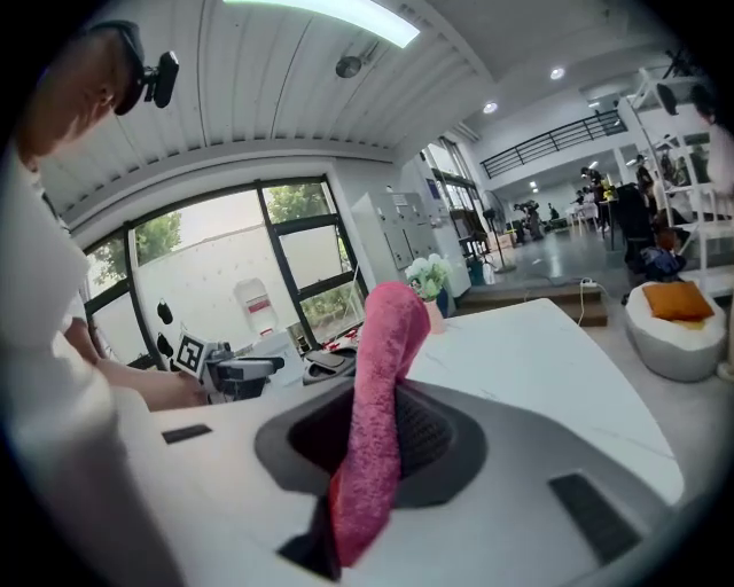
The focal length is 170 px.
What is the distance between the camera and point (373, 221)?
1.790 m

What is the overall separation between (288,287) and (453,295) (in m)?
2.145

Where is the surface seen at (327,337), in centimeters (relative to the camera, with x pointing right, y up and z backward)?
(-57.8, -59.3, -209.9)

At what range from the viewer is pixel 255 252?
171.7cm

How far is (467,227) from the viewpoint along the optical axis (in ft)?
10.863

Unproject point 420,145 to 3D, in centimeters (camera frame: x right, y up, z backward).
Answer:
(74.1, 230.1, -220.0)

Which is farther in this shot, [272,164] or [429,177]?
[429,177]

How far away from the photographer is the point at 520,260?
9.318ft

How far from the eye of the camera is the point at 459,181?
447.5 cm

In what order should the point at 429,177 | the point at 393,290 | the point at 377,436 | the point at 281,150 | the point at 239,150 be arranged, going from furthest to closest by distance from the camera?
the point at 429,177 → the point at 281,150 → the point at 239,150 → the point at 393,290 → the point at 377,436

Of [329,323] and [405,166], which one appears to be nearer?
[329,323]

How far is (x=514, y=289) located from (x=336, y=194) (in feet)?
9.029

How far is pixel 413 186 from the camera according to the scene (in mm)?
2861

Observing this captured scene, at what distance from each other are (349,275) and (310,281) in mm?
523

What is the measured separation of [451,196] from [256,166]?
14.707ft

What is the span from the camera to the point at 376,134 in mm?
2059

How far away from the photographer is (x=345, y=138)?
6.379ft

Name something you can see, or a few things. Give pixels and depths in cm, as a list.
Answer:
- cloth (379,423): 7.5 cm
